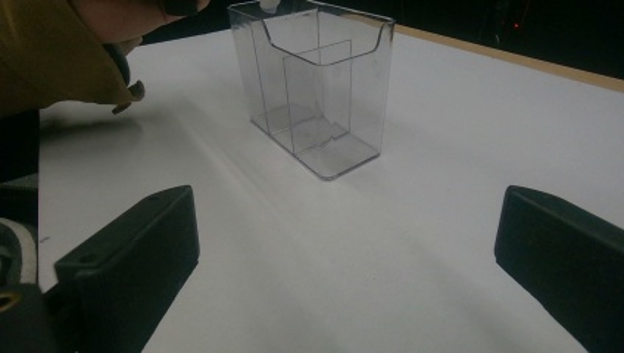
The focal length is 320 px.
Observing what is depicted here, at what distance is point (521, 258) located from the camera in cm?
8.2

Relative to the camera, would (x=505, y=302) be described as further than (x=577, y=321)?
Yes

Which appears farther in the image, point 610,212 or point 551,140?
point 551,140

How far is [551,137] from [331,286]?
0.24 meters

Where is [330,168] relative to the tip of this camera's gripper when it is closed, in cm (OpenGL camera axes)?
(0.5, 1.2, -12.0)

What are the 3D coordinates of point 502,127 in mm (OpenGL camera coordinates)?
(174, 45, -289)

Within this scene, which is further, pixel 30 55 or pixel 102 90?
pixel 102 90

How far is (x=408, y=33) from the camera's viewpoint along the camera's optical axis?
593mm

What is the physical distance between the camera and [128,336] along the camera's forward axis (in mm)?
60

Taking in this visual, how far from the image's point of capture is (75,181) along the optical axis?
0.816 ft

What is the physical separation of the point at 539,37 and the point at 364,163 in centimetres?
208.4

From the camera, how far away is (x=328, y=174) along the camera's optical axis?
9.25 inches

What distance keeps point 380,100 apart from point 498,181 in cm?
10.5

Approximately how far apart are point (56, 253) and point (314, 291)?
0.521 feet

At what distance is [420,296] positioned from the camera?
0.536 ft

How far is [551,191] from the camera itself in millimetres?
221

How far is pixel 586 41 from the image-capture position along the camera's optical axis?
1518 mm

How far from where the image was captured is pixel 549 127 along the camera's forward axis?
28.8 cm

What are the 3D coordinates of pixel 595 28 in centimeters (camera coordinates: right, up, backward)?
(131.4, 68.4, -147.6)

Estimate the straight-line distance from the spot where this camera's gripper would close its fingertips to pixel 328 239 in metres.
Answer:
0.09

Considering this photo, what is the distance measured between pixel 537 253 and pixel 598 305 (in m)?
0.01

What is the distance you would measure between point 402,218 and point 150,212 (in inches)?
6.55

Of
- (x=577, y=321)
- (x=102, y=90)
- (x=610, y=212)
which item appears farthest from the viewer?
(x=102, y=90)

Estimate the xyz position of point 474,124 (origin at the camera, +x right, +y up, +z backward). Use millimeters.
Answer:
(151, 48, -296)

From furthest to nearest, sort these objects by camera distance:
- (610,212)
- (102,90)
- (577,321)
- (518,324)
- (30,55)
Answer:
1. (102,90)
2. (30,55)
3. (610,212)
4. (518,324)
5. (577,321)

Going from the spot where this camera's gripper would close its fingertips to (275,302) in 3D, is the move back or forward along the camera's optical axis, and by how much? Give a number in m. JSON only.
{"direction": "forward", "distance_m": 0.051}

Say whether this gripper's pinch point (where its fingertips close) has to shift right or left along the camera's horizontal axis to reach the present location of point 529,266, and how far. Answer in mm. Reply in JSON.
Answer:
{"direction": "right", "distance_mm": 46}
